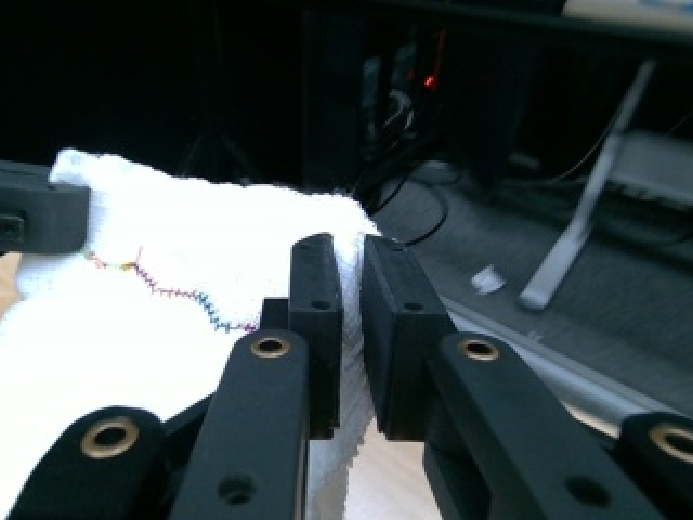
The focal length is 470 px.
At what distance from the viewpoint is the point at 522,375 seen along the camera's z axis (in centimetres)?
6.5

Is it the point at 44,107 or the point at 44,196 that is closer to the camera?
the point at 44,196

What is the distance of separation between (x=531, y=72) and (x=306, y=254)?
1369 millimetres

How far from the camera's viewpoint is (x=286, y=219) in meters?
0.13

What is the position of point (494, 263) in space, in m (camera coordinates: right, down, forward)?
(0.451, 0.010, 1.481)

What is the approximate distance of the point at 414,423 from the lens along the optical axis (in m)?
0.08

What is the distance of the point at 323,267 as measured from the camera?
9.2cm

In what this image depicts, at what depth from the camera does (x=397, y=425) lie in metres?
0.08

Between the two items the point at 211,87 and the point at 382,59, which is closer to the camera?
the point at 211,87

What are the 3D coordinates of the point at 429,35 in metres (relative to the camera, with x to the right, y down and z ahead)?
(0.304, -0.825, 1.753)

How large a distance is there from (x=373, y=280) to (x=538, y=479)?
0.05m

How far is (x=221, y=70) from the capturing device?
52.25 inches

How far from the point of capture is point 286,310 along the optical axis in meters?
0.09

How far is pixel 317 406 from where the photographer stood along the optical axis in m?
0.08

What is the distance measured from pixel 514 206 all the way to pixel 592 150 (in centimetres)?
30.6

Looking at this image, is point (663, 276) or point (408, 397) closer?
point (408, 397)

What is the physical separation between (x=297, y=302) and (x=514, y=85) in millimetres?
1432
